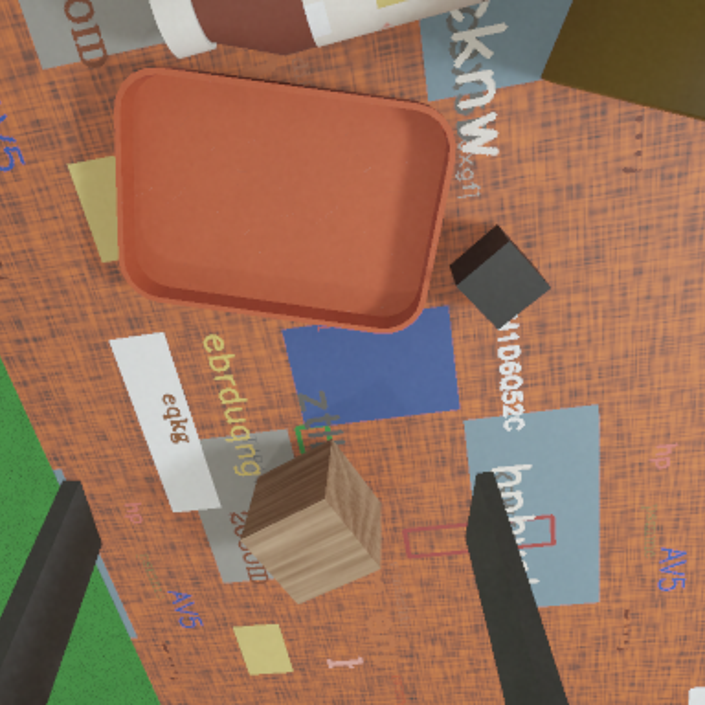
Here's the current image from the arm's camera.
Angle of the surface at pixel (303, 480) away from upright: 0 degrees
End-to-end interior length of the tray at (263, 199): 12.9 cm
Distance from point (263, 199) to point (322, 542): 15.8 cm
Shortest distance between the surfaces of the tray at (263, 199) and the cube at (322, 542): 7.0 cm
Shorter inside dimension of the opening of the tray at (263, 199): 9.1 cm
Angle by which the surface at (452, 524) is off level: 0 degrees
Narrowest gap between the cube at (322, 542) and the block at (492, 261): 10.3 cm
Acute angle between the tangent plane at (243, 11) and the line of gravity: 57 degrees
